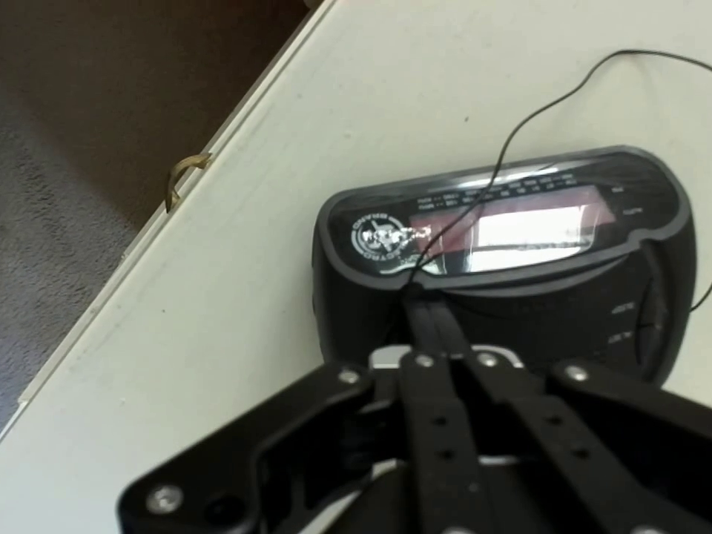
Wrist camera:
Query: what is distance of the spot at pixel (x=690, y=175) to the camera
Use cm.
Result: 23.5 cm.
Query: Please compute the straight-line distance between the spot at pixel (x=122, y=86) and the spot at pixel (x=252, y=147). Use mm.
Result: The distance is about 687 mm.
